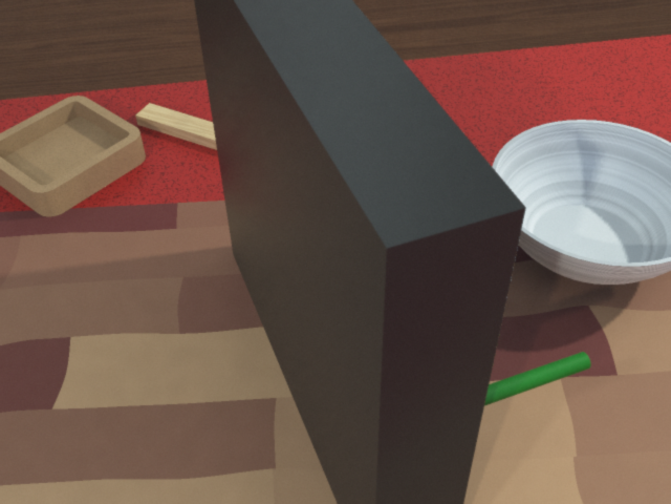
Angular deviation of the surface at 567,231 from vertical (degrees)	90°
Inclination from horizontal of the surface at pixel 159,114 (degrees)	0°
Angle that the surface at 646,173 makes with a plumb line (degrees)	33°
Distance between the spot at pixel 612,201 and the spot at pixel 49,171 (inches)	14.7 inches
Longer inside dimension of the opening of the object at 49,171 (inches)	2.9 inches
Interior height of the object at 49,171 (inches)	0.5 inches
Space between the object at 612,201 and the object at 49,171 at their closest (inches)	9.5 inches
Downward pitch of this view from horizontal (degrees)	45°
